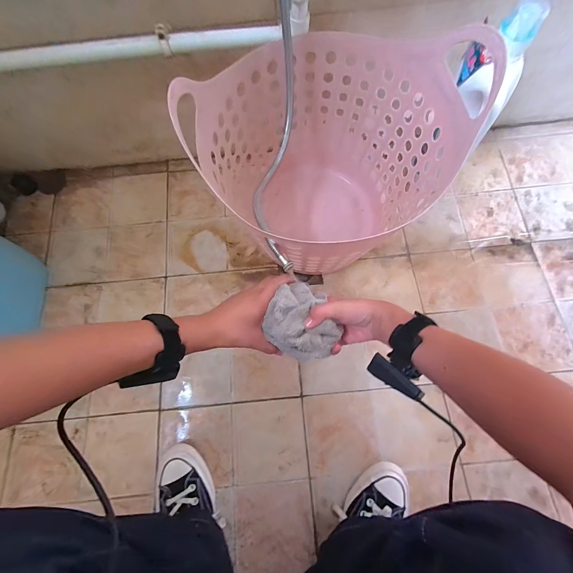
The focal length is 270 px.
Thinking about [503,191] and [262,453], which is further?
[503,191]

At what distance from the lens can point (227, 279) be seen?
671 mm

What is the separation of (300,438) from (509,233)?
2.282 ft

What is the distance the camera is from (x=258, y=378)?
59.1 centimetres

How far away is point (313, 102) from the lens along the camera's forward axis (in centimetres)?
57.3

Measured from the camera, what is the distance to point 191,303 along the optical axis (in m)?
0.64

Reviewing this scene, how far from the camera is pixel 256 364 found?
598 mm

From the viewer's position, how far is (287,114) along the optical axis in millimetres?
515

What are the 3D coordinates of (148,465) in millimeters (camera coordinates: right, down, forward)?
(-276, 357, 549)

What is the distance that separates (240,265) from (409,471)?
1.850ft

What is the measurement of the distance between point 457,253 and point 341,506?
1.990 ft

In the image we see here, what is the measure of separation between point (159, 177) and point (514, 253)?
36.13 inches

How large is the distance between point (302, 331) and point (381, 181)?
1.458 ft

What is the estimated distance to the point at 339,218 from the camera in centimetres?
69.5

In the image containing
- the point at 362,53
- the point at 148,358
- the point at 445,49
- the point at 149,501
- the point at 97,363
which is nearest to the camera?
the point at 97,363

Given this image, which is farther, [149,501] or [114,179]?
[114,179]

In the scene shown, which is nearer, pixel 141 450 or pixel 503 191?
pixel 141 450

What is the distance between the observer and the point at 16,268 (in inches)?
23.71

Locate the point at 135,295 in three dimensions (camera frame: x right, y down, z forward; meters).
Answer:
(-0.358, 0.021, 0.653)

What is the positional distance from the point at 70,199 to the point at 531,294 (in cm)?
116.5

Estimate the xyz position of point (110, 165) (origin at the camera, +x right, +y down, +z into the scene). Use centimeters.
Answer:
(-47.3, -32.7, 74.0)

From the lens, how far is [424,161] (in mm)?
489

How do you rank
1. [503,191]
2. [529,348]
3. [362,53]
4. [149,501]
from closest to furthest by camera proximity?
[362,53] → [149,501] → [529,348] → [503,191]
